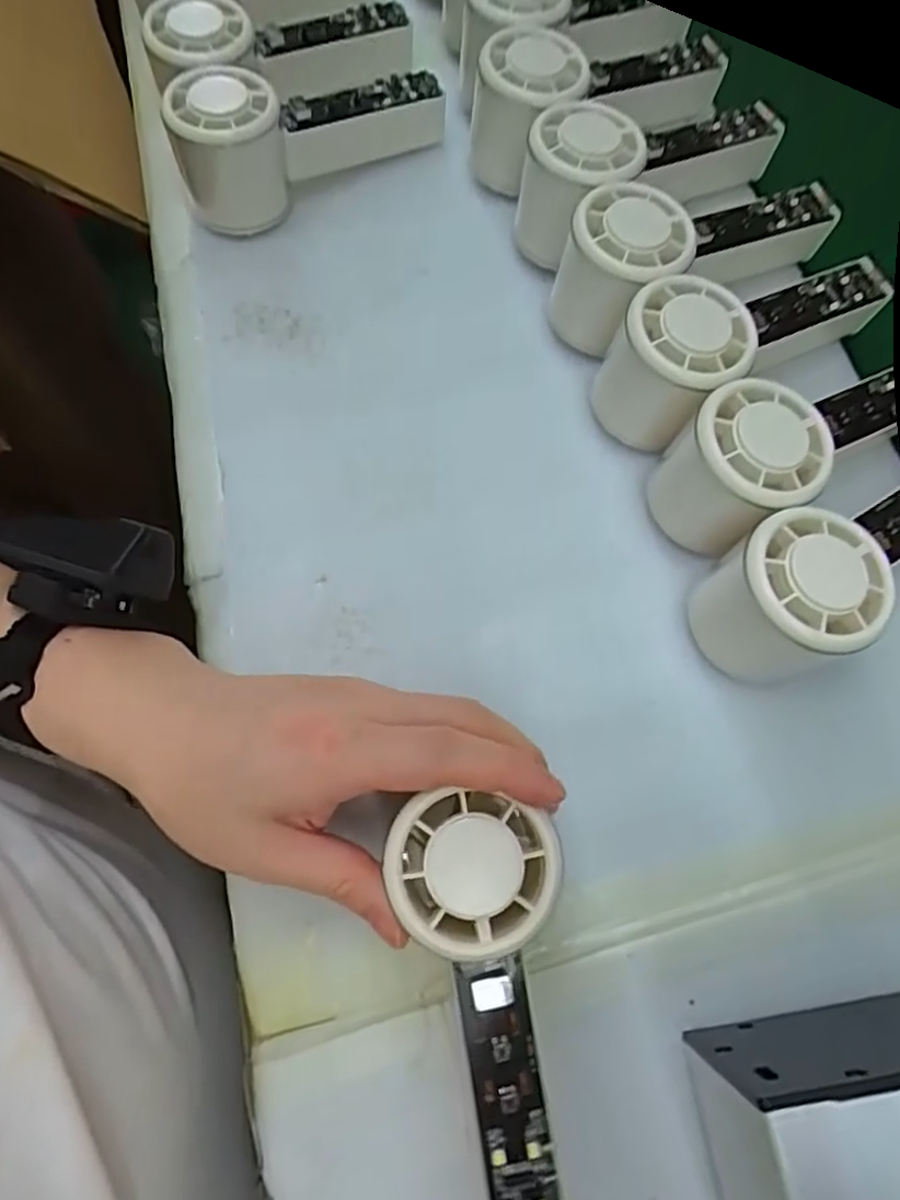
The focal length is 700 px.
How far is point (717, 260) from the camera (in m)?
0.32
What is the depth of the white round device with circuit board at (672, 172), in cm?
36.9
